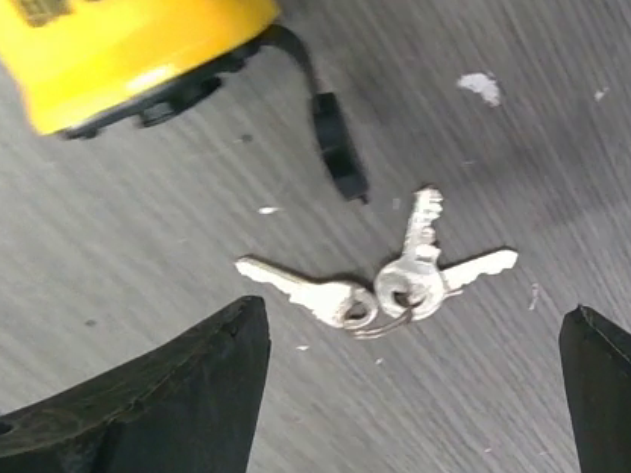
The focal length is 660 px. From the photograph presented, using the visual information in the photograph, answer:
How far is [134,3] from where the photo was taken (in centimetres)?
11.8

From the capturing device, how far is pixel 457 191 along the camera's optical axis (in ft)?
0.531

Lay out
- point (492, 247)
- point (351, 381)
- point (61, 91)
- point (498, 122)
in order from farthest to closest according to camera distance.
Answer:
point (351, 381) → point (492, 247) → point (498, 122) → point (61, 91)

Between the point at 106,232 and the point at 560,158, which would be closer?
the point at 560,158

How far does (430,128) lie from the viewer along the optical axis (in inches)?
6.03

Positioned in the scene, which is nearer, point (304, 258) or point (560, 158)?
point (560, 158)

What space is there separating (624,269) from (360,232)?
0.073 m

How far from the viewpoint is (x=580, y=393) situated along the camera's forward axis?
121 millimetres

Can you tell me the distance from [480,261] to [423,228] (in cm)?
1.9

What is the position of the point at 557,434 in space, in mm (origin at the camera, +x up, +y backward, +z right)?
(-67, -211, 82)

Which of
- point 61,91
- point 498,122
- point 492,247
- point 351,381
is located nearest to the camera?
point 61,91

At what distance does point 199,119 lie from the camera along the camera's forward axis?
6.34 inches

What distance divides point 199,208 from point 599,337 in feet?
0.350

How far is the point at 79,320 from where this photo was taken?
0.677 feet

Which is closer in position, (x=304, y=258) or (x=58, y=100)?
(x=58, y=100)

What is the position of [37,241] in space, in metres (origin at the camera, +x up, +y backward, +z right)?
(-0.001, -0.190, -0.073)

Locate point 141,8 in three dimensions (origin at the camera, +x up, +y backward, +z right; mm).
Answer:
(39, -119, -29)

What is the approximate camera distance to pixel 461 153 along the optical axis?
0.156 meters

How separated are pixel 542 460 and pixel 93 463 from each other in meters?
0.186

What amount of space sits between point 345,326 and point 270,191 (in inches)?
1.92

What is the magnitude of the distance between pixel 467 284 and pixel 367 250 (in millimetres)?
30

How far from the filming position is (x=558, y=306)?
7.06 inches

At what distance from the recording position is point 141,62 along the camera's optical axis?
12.2 cm
